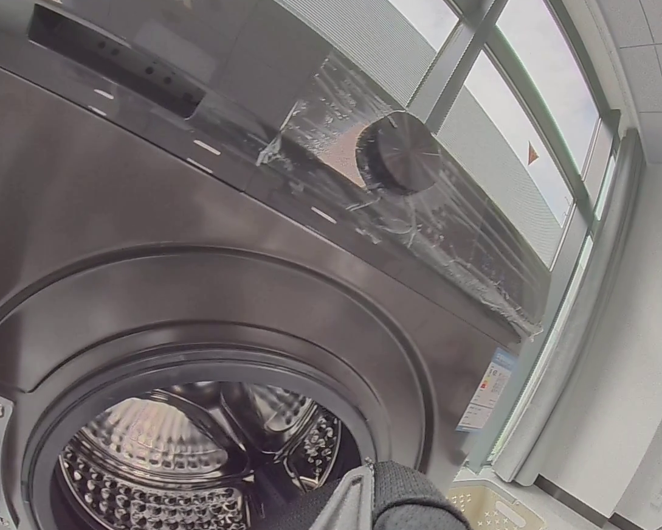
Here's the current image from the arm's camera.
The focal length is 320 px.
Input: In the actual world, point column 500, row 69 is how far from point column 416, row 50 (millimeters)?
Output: about 505 mm
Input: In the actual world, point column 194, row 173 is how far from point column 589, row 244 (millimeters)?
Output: about 2414 mm
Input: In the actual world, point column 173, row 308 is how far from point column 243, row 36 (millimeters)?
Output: about 168 mm
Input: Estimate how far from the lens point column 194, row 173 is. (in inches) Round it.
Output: about 7 in
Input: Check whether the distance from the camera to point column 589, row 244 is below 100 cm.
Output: nope
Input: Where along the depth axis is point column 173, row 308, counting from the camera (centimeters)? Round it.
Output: about 19 cm
